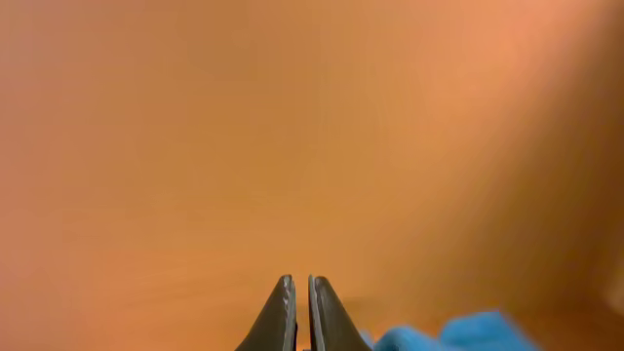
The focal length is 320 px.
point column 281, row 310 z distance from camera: 6.9 centimeters
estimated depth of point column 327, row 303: 7.3 centimeters
